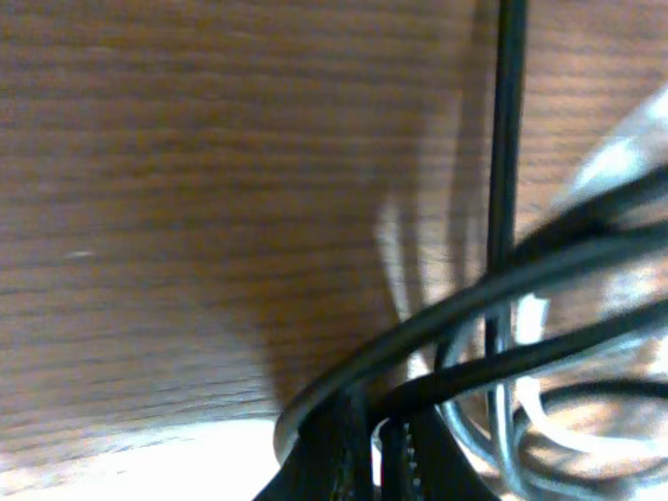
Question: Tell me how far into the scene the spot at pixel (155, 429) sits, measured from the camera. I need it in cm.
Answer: That's 8.7 cm.

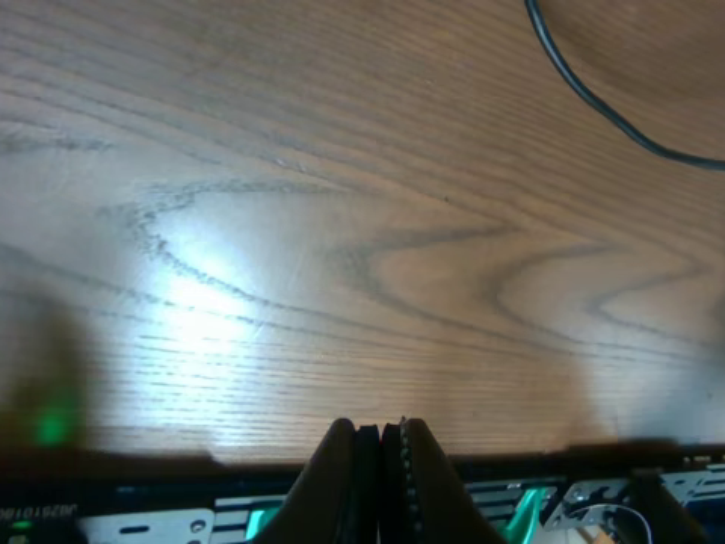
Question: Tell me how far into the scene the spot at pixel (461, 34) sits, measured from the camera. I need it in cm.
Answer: That's 22.8 cm.

